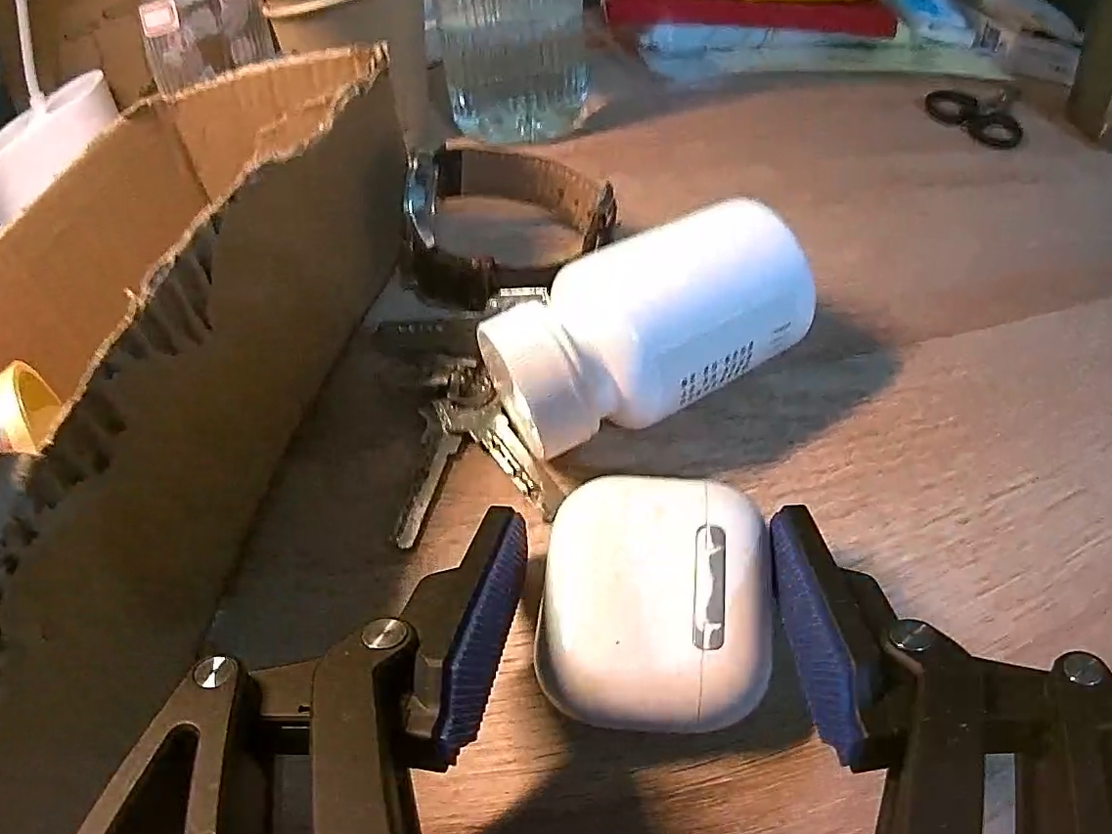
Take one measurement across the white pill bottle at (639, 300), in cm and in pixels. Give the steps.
Actual span: about 4.0 cm
Endpoints: (612, 245), (691, 403)
Span in the image = sqrt((691 - 612)^2 + (403 - 245)^2) = 177 px
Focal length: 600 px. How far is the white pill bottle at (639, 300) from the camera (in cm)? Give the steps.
Distance = focal length * actual span / span in the image = 600 * 4.0 / 177 = 13.6 cm
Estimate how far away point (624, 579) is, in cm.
10.1
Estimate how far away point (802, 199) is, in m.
0.220
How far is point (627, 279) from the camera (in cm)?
12.7
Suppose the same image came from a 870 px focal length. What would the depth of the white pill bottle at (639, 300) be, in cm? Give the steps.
Distance = focal length * actual span / span in the image = 870 * 4.0 / 177 = 19.7 cm
